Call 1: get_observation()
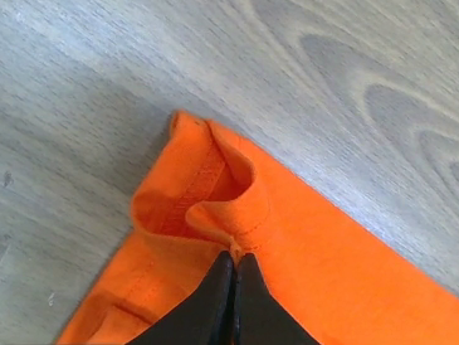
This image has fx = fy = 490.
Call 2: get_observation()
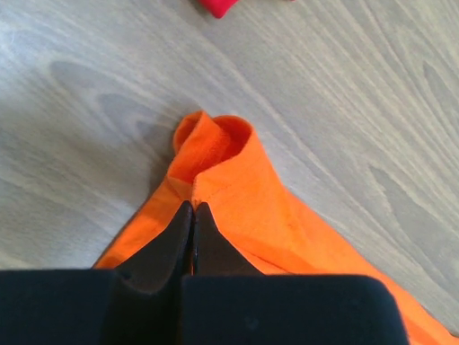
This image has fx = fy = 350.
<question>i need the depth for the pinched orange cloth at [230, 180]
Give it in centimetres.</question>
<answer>Estimated at 18 cm.</answer>
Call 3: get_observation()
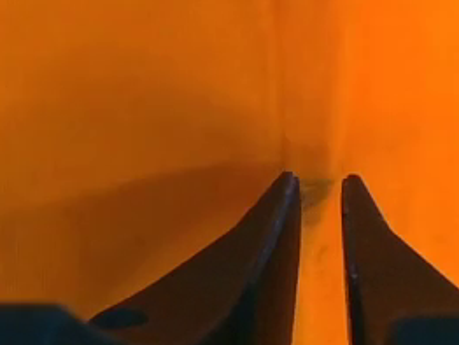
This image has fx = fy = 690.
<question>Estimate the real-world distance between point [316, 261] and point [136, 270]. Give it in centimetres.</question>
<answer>The distance is about 5 cm.</answer>
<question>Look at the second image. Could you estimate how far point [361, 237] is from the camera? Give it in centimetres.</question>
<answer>29 cm.</answer>
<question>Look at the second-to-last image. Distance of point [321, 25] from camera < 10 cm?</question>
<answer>no</answer>
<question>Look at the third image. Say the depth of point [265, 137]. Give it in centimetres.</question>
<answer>About 16 cm.</answer>
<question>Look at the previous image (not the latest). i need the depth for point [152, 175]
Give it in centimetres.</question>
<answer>19 cm.</answer>
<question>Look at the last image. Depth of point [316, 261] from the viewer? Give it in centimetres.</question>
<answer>Somewhere near 18 cm.</answer>
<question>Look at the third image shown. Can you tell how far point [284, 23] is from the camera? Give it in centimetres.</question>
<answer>The depth is 16 cm.</answer>
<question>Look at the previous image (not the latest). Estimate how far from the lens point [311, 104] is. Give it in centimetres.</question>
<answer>24 cm, roughly.</answer>
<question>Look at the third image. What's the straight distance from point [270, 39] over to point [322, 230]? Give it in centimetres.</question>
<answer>~5 cm</answer>
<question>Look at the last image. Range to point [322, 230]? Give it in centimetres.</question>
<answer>Roughly 18 cm.</answer>
